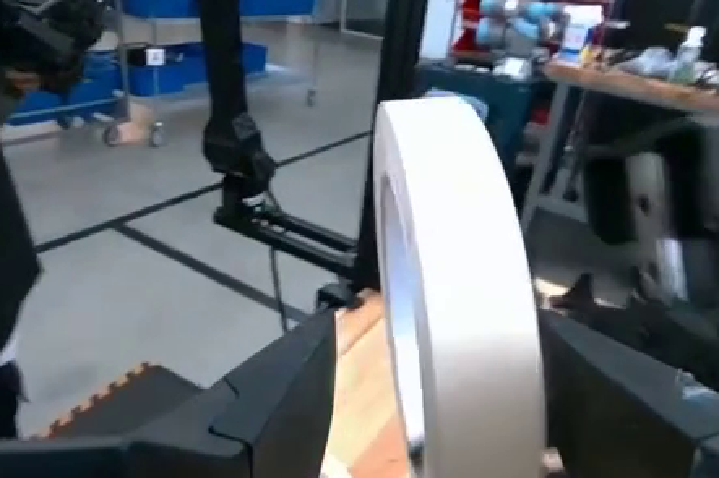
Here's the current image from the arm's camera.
alignment offset from the gripper axis to the held roll at pixel (460, 295) (centimeters; positive means right and down) = (0.2, -1.7)
